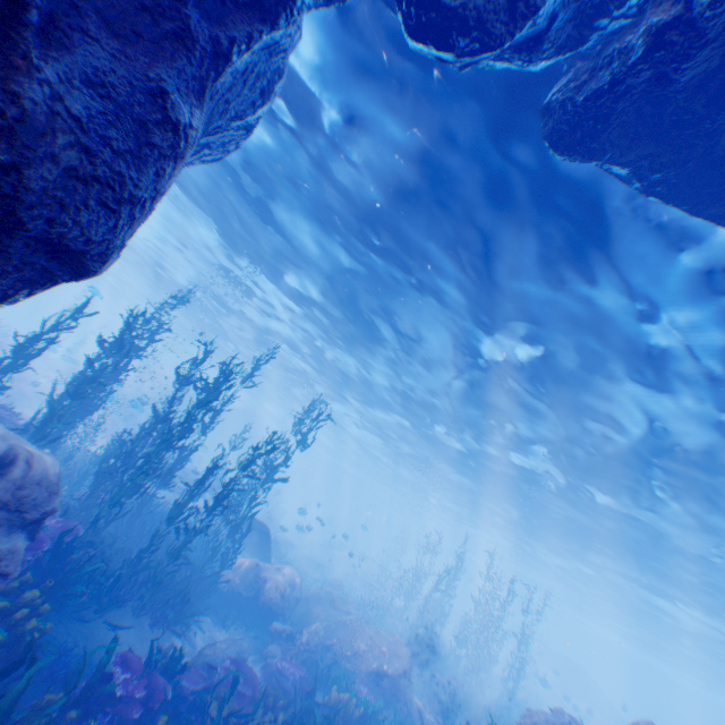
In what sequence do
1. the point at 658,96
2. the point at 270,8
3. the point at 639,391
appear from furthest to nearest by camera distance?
the point at 639,391, the point at 658,96, the point at 270,8

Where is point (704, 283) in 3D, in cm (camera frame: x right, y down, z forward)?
(764, -176, 811)

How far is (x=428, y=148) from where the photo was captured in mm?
9062

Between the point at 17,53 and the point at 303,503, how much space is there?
2451 inches

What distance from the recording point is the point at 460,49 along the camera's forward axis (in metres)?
4.75

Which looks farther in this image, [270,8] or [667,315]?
[667,315]

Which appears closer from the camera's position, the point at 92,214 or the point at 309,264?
the point at 92,214

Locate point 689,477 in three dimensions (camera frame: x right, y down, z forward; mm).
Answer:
(12544, 4413, 13914)

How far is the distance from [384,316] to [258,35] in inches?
504

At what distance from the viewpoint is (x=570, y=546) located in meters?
29.3

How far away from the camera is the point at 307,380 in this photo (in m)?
31.9

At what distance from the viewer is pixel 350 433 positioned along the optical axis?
39.6 meters

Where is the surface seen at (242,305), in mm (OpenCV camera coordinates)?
(-8412, -4027, 25516)

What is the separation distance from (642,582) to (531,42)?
3521 cm

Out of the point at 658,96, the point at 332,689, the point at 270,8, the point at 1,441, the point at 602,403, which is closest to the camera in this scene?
the point at 270,8

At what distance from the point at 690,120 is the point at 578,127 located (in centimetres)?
140

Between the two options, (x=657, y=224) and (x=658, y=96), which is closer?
(x=658, y=96)

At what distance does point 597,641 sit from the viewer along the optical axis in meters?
67.8

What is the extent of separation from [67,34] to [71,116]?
28.2 inches

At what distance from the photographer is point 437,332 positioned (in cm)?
1525

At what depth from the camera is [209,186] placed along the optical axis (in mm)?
15766

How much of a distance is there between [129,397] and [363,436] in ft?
72.0

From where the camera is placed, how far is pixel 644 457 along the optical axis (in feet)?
47.3
